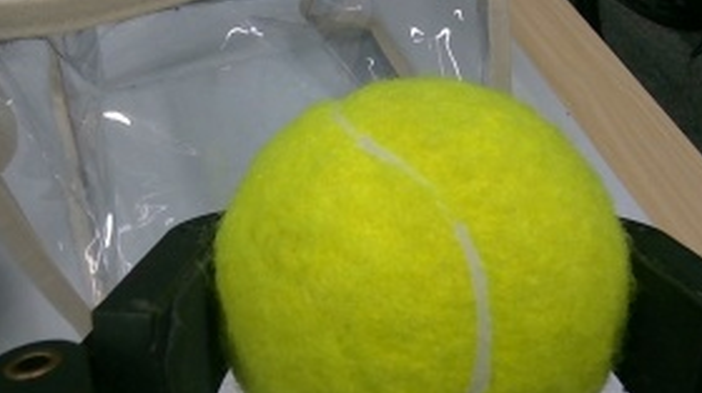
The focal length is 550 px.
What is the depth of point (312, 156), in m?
0.076
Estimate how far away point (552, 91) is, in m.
0.428
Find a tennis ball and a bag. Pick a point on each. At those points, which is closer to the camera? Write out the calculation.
Tennis ball: at (422, 246), depth ≈ 6.8 cm
Bag: at (109, 83), depth ≈ 39.0 cm
Comparison: 6.8 < 39.0
Closer to the camera: tennis ball
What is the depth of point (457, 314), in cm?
6.7
